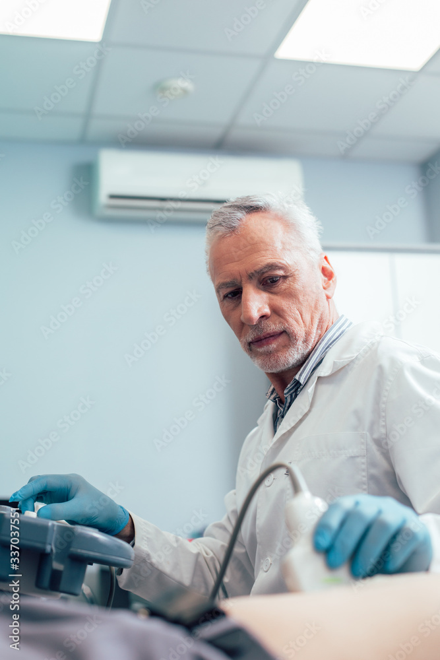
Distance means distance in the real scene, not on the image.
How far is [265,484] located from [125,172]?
185cm

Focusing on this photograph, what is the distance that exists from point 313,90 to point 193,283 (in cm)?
100

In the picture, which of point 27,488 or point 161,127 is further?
point 161,127

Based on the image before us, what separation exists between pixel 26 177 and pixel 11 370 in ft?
2.89

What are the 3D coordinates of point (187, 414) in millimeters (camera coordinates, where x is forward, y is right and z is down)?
(2639, -152, 390)

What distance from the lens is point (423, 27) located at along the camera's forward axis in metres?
2.02

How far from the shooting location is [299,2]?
1856 millimetres

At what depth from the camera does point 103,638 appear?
347mm

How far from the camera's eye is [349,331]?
46.6 inches

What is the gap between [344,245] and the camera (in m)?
2.47

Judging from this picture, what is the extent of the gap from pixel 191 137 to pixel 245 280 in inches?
65.6

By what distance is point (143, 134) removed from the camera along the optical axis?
104 inches

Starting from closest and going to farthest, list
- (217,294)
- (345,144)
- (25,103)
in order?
1. (217,294)
2. (25,103)
3. (345,144)

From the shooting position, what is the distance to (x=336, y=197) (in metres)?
2.96

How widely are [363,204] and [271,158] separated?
54 centimetres

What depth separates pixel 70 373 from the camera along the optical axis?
254cm

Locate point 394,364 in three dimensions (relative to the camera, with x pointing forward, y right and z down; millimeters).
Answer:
(991, 302, 60)

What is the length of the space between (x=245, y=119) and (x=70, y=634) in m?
2.45

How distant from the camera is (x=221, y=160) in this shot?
2.73 m

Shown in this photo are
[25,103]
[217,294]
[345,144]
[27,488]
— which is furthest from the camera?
[345,144]

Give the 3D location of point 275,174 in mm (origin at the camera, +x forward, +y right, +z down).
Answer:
(2723, 263, -738)

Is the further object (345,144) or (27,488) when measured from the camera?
(345,144)

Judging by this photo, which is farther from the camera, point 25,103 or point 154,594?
point 25,103
